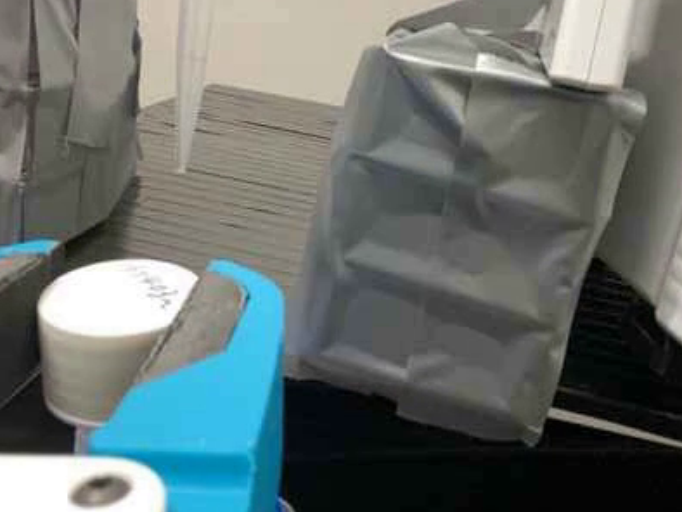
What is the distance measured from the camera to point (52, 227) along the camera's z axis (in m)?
0.316

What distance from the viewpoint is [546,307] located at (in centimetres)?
24.3

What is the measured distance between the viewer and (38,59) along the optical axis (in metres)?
0.277

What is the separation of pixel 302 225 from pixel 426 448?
191mm

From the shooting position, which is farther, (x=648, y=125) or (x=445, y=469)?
(x=445, y=469)

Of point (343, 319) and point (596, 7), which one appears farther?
point (343, 319)

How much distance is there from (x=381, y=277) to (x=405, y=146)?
4.6cm

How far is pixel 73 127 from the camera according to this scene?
1.009 feet

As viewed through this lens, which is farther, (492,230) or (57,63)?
(57,63)

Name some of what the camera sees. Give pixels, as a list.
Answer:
- cap [116, 298]

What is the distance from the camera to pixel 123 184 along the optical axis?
1.225 ft

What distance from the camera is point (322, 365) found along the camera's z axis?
0.266m

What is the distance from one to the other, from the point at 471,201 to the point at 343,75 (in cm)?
57.8

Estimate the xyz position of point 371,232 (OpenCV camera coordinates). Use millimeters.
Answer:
(10, -8, 244)

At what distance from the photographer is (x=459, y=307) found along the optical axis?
0.814ft

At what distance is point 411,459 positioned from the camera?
49.7 centimetres

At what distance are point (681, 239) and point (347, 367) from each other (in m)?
0.117

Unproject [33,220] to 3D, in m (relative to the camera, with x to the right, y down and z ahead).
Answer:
(-0.122, -0.014, 0.301)
